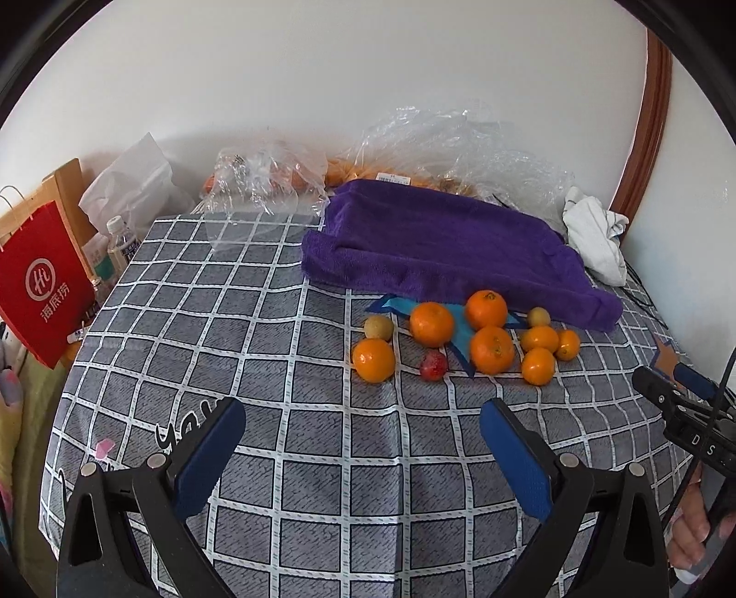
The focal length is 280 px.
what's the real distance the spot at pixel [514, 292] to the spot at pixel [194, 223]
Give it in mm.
407mm
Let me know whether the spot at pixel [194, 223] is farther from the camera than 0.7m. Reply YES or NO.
NO
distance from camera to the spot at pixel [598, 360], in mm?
243mm
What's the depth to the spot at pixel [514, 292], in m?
0.266m
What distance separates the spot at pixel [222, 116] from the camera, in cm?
40.2cm
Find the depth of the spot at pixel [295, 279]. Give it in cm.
27.3cm
